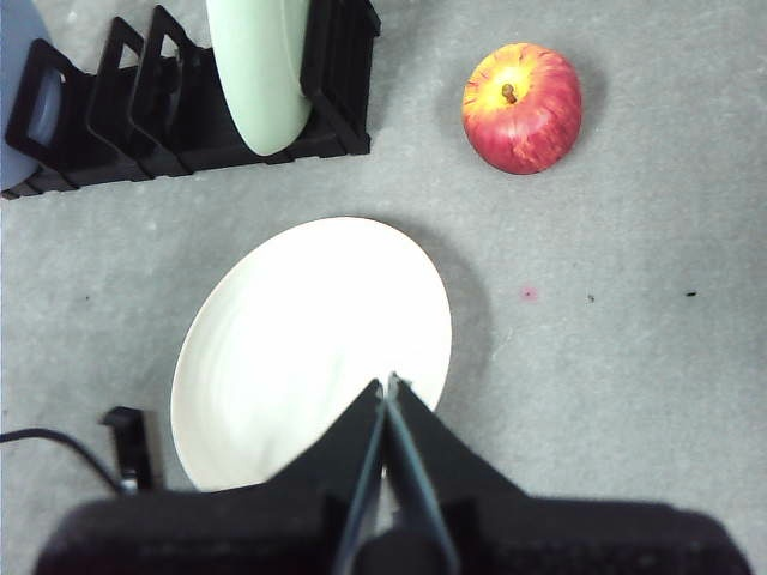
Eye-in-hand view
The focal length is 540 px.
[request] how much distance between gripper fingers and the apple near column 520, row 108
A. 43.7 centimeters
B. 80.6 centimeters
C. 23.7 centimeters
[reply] C
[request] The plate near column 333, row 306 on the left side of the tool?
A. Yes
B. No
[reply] A
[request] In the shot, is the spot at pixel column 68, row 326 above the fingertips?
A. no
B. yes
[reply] B
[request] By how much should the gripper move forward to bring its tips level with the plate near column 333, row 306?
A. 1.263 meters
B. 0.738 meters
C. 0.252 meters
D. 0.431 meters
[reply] C
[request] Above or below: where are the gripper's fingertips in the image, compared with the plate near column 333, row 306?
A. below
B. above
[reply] A
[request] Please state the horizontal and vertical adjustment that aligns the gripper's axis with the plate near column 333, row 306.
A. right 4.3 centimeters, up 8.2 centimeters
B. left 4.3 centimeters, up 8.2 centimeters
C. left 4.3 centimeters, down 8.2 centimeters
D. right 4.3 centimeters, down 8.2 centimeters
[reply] C
